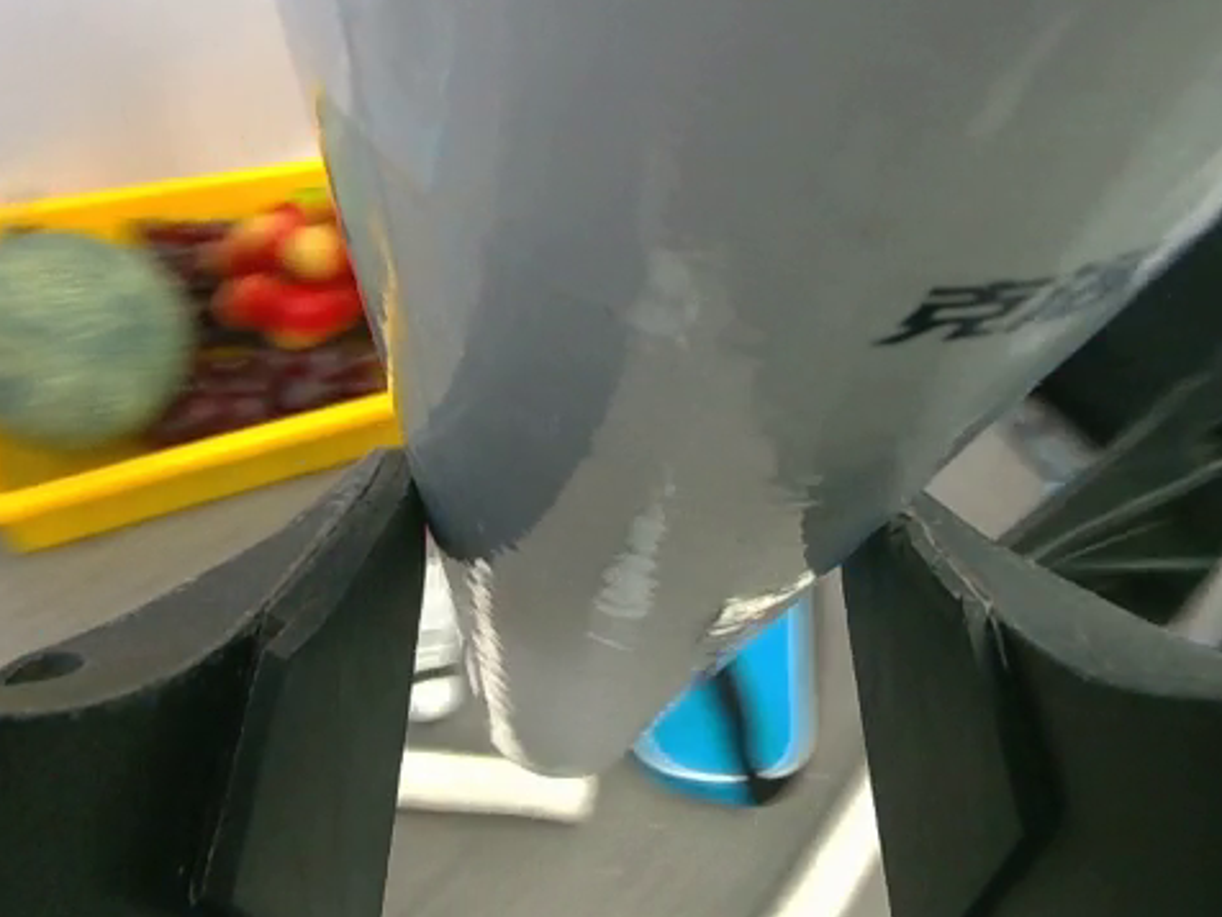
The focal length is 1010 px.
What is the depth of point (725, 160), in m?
0.054
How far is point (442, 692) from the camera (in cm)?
52.7
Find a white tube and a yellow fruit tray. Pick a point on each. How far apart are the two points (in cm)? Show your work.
White tube: at (827, 856), depth ≈ 50.7 cm
Yellow fruit tray: at (42, 497), depth ≈ 51.4 cm
Difference across the image ≈ 44.1 cm
Depth difference = 51.4 - 50.7 = 0.7 cm
Total distance = sqrt(difference across the image^2 + depth difference^2) = sqrt(44.1^2 + 0.7^2) = 44.1 cm
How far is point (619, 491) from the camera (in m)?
0.087
